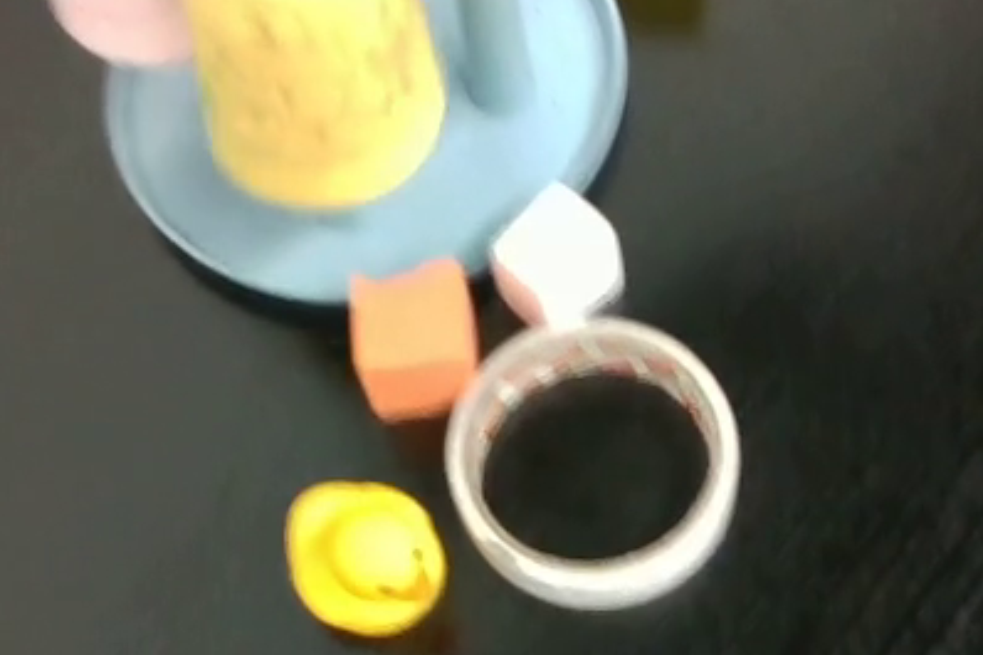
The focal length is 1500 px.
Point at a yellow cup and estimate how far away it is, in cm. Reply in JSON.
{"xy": [322, 80], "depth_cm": 47.8}
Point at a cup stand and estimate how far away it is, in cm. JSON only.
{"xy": [295, 255], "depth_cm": 58.8}
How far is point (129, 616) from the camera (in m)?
0.533
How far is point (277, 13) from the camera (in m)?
0.457
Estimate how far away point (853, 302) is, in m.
0.554
